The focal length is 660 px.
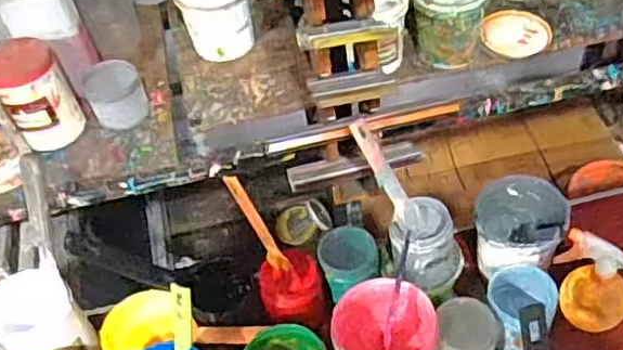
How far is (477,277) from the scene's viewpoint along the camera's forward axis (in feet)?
3.116

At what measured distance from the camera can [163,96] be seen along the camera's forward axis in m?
1.155

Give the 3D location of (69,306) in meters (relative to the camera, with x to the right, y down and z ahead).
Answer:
(-0.298, 0.168, 0.861)

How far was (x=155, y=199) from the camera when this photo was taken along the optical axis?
5.872ft

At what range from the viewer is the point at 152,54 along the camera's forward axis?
50.43 inches

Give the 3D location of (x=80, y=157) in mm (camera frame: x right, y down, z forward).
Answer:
(-355, -22, 1099)

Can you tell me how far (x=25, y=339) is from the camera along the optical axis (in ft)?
2.794

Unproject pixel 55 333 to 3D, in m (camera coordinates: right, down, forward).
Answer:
(-0.315, 0.201, 0.857)

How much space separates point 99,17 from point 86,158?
0.982ft

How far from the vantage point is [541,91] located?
1102 mm

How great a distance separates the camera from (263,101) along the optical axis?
44.87 inches

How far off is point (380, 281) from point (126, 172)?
460mm

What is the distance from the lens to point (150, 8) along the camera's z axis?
1.316 metres

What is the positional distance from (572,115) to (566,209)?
1.166 meters

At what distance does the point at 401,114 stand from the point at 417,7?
218 millimetres

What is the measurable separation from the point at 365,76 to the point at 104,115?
1.516 feet

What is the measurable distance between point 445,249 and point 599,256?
0.639ft

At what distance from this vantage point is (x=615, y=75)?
110.5 centimetres
